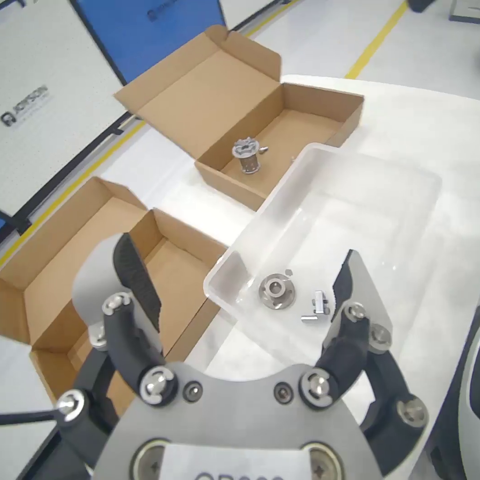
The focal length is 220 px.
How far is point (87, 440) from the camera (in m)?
0.060
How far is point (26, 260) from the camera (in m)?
0.470
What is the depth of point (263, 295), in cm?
34.5
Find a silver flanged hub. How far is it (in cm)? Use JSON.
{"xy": [277, 290], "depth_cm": 34.3}
